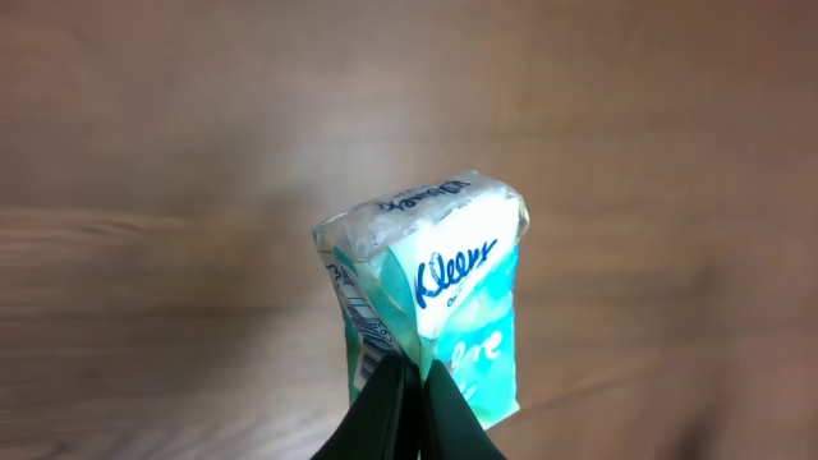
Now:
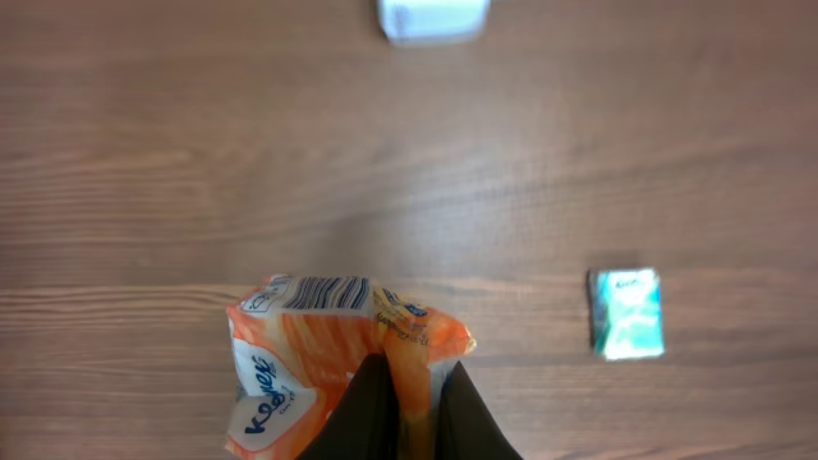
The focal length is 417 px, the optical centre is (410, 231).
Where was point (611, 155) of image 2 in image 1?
[556, 108]
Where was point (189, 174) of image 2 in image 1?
[80, 65]
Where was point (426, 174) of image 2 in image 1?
[382, 104]
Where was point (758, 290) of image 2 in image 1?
[656, 243]
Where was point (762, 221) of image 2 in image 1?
[664, 183]
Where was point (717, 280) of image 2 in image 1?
[628, 232]
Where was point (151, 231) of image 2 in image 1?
[16, 136]
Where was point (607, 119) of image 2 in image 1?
[555, 73]
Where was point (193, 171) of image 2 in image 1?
[86, 62]
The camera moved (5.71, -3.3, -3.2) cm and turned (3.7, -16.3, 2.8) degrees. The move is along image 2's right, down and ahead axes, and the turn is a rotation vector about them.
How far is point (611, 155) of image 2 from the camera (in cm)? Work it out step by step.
Same point in image 1: (556, 108)
Lens distortion: small
With the camera's turn undone = (556, 108) rotated by (-3.7, 16.3, -2.8) degrees = (697, 109)
Shift in x = 697 − 611 = 86 px
Pixels from centre = 697 − 410 = 287 px
Depth = (focal length × move right − pixels from centre × move ahead) ÷ shift = (417 × 5.71 − 287 × (-3.2)) ÷ 86 = (2381.07 − (-918.4)) ÷ 86 = 3299.47 ÷ 86 = 38.4 cm
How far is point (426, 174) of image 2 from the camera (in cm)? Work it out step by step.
Same point in image 1: (382, 104)
Lens distortion: small
With the camera's turn undone = (382, 104) rotated by (-3.7, 16.3, -2.8) degrees = (496, 129)
Shift in x = 496 − 426 = 70 px
Pixels from centre = 496 − 410 = 86 px
Depth = (focal length × move right − pixels from centre × move ahead) ÷ shift = (417 × 5.71 − 86 × (-3.2)) ÷ 70 = (2381.07 − (-275.2)) ÷ 70 = 2656.27 ÷ 70 = 37.9 cm
